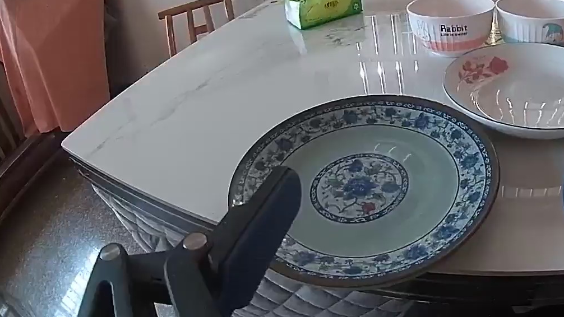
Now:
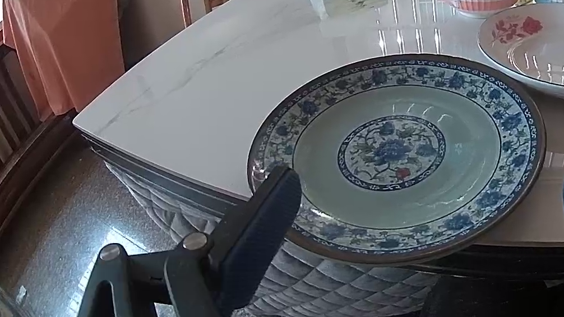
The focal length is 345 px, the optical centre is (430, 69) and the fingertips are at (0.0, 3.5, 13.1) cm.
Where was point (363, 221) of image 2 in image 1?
[331, 250]
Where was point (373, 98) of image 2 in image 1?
[343, 137]
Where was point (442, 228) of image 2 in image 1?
[400, 258]
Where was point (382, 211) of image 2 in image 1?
[348, 241]
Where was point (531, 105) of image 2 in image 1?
[488, 145]
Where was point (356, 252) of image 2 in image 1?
[323, 277]
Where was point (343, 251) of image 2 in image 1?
[312, 276]
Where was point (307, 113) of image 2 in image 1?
[283, 149]
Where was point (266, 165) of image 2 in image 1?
[245, 198]
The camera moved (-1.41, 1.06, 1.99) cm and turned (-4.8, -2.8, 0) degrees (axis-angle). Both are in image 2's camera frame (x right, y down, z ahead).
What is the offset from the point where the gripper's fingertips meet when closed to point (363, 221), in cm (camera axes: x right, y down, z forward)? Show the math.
In image 1: (331, 250)
Lens distortion: too large to triangulate
Depth by eye ≈ 17.4 cm
Right of the camera ≈ -3.7 cm
Down from the camera ≈ 8.4 cm
From the fingertips = (right, down, depth) - fingertips = (-3.7, 8.4, 17.4) - (0.0, 3.5, 13.1) = (-3.7, 4.9, 4.3) cm
Is that point where the fingertips would close? no
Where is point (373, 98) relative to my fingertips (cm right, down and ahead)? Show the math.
In image 1: (343, 137)
Lens distortion: too large to triangulate
Depth by eye ≈ 27.5 cm
Right of the camera = (x - centre x) × depth / focal length = (373 - 430) × 27.5 / 345 = -4.5 cm
Down from the camera = (y - centre y) × depth / focal length = (98 - 69) × 27.5 / 345 = 2.3 cm
From the fingertips = (right, down, depth) - fingertips = (-4.5, 2.3, 27.5) - (0.0, 3.5, 13.1) = (-4.5, -1.2, 14.4) cm
Is that point where the fingertips would close? no
